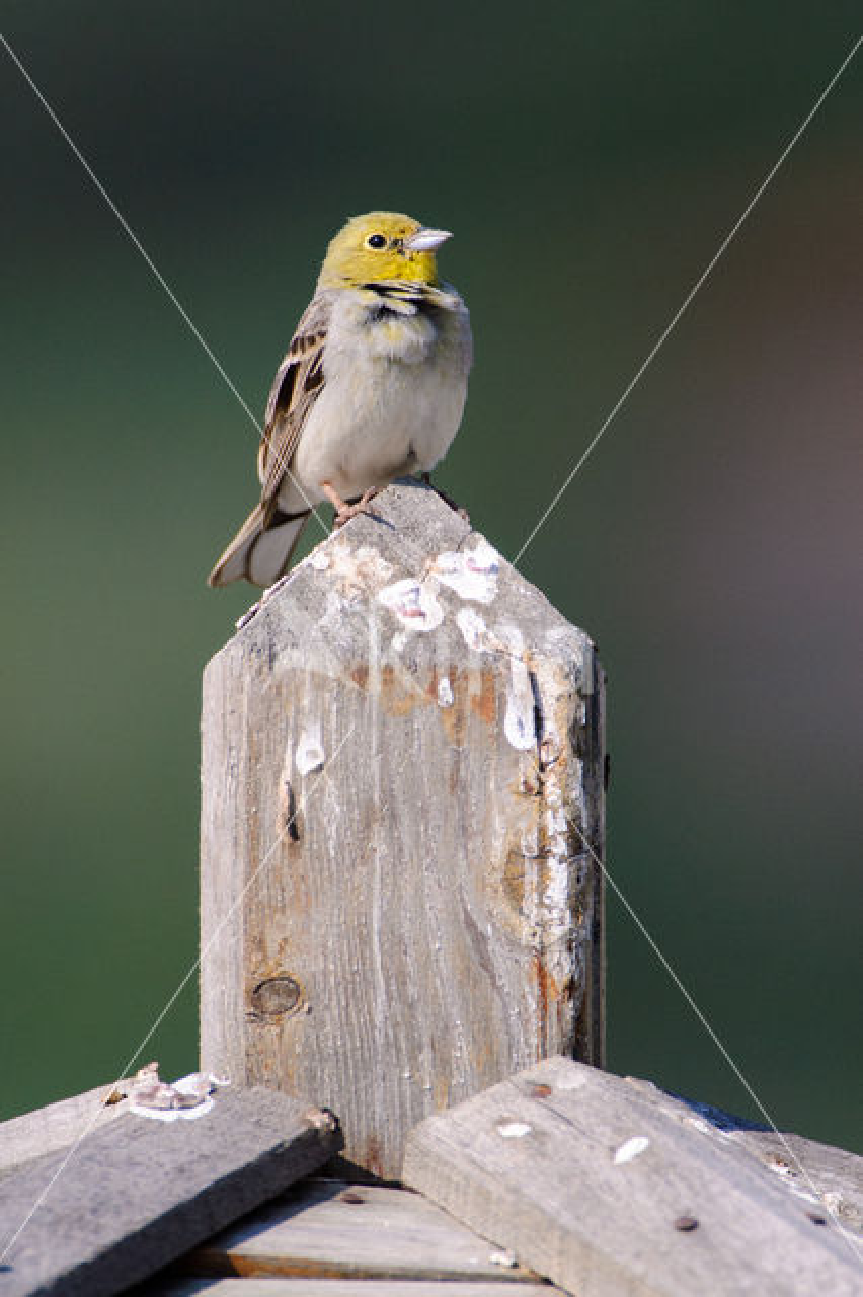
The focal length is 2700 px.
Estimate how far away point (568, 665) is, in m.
0.621
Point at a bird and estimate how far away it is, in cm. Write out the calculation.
Position in the image: (357, 390)
Edge pixels: (264, 584), (430, 227)
Apparent size = √((430 − 264)² + (584 − 227)²) = 394 px
True size ≈ 13.5 cm
Distance from the camera = focal length × true size ÷ apparent size = 2700 × 13.5 ÷ 394 = 92.5 cm
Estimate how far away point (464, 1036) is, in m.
0.620
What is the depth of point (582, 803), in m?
0.622
